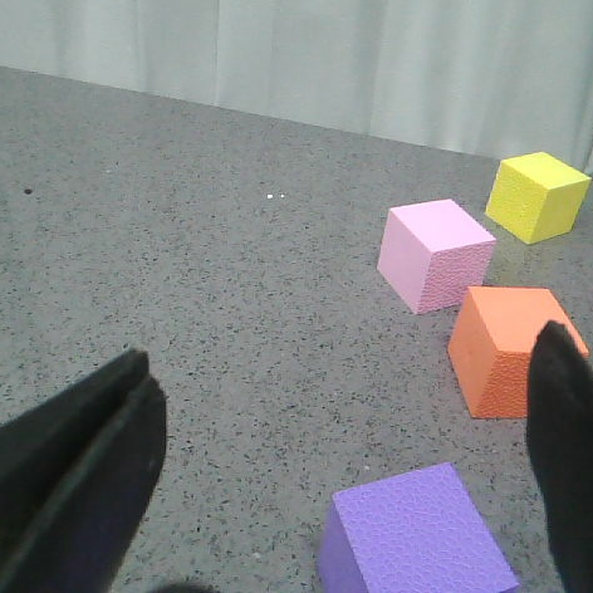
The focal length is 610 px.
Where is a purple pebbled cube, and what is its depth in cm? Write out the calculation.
Location: (418, 538)
Edge pixels: (324, 527), (488, 527)
Apparent size = 488 - 324 = 164 px
Real size: about 7.1 cm
Depth = focal length * real size / apparent size = 610 * 7.1 / 164 = 26.4 cm
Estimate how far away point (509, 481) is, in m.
0.355
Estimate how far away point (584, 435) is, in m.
0.091
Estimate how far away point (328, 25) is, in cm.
65.7
